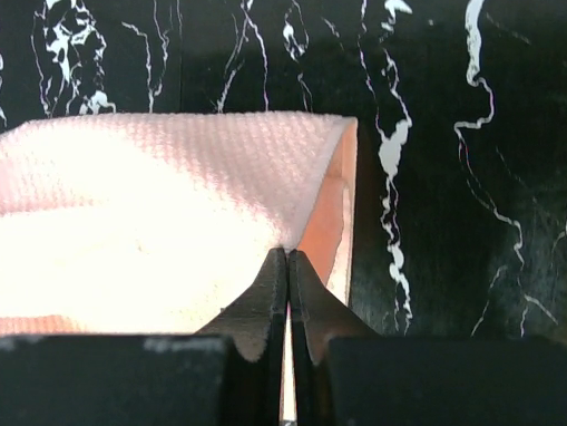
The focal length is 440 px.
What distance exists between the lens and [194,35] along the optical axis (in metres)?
0.253

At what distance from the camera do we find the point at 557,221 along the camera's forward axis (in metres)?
0.190

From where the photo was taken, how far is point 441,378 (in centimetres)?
3.2

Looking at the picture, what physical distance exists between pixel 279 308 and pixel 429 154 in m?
0.143

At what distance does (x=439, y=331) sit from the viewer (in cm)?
21.2

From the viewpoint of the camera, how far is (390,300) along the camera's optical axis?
220 millimetres

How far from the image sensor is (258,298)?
0.332 ft

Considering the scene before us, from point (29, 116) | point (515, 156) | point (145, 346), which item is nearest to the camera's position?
point (145, 346)

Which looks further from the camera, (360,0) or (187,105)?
(187,105)

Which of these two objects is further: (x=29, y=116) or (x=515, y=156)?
(x=29, y=116)

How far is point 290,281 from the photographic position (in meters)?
0.116

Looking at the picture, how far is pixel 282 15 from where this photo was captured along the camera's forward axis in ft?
0.761

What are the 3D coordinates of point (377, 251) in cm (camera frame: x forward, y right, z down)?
(22.1, 4.8, 1.9)

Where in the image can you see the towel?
[134,216]

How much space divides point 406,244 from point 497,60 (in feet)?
0.313

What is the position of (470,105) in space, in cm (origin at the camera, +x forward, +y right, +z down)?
(20.0, 8.8, -5.0)

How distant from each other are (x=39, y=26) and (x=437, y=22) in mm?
261

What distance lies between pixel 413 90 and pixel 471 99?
27mm
